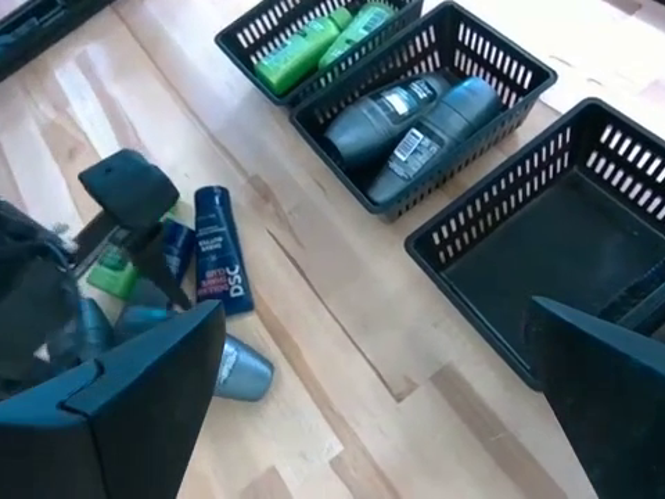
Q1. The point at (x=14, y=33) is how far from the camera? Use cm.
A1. 53.2 cm

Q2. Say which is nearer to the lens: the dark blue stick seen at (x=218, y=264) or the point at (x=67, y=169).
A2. The dark blue stick seen at (x=218, y=264)

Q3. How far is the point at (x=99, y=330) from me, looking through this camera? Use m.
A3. 0.326 m

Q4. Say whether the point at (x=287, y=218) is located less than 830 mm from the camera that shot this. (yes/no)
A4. Yes

